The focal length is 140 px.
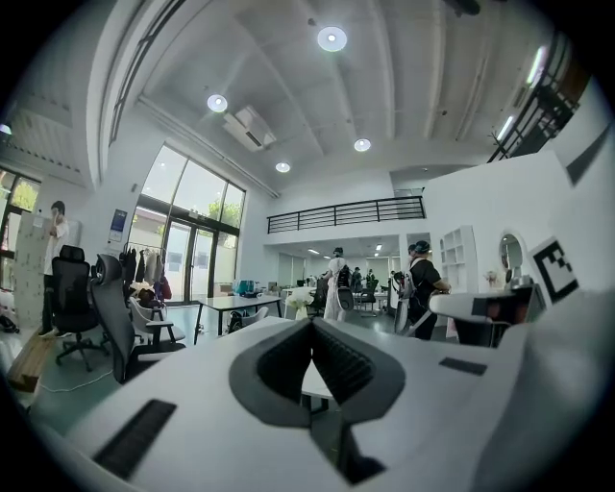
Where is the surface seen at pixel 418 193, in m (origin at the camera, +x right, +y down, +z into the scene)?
(4.770, -2.330, 5.195)

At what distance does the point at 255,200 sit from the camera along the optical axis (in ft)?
18.896

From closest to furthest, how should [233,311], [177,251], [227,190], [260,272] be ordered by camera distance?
[233,311]
[177,251]
[227,190]
[260,272]

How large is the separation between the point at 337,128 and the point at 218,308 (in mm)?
6074

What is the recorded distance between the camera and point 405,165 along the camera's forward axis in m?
4.336

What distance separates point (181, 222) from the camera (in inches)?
133.04

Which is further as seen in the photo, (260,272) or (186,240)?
(260,272)

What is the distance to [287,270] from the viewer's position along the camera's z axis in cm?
761.4

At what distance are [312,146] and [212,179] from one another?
392.5cm

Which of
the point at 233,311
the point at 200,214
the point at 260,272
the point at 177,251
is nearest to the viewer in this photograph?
the point at 233,311

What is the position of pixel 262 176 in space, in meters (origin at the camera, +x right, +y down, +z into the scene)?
(-1.984, -3.102, 5.809)

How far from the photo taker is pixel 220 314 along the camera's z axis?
1353 millimetres

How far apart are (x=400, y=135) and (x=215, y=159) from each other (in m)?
6.919

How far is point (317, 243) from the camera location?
5.639 m

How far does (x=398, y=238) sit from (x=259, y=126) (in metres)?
5.680

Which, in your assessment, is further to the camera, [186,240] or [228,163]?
[228,163]

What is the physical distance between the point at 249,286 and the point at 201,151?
4586mm

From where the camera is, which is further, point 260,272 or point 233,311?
point 260,272

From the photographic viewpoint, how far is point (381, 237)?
453.0cm

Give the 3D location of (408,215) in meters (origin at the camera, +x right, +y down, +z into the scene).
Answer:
(3.337, -1.050, 4.204)

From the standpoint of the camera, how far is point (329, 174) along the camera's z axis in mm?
5474

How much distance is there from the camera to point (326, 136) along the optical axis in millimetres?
4665

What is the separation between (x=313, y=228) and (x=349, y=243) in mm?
1469
